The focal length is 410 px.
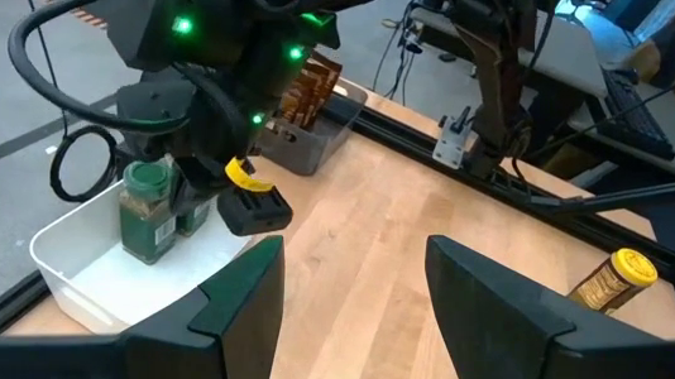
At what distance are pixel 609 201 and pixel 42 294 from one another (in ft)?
2.551

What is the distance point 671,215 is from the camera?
0.820 meters

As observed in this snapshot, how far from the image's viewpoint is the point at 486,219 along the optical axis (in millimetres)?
684

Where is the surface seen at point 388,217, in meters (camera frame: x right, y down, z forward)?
(0.074, 0.042, 0.613)

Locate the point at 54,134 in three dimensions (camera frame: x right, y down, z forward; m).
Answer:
(-1.209, -0.235, 1.673)

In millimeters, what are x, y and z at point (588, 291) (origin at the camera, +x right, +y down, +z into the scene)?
(327, 133, 550)

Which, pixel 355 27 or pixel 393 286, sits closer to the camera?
pixel 393 286

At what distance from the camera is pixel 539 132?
101.1 centimetres

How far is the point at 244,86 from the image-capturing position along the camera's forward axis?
286mm

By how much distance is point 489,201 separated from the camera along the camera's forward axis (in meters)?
0.726

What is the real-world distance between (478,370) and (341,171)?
0.588 m

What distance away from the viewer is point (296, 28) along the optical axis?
10.75 inches

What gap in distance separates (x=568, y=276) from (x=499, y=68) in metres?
0.340

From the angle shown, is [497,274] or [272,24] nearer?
[497,274]

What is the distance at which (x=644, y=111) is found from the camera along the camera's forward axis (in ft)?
3.378

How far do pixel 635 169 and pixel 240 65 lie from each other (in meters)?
1.004

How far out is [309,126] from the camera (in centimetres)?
68.1

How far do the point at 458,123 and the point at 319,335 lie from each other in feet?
1.870

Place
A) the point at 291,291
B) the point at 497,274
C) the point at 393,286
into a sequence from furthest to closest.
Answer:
the point at 393,286 > the point at 291,291 > the point at 497,274

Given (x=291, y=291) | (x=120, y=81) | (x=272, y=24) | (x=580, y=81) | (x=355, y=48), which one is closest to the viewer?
(x=272, y=24)

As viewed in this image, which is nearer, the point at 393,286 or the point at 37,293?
the point at 37,293

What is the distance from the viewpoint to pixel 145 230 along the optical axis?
394 mm

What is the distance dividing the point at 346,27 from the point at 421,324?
335.2cm
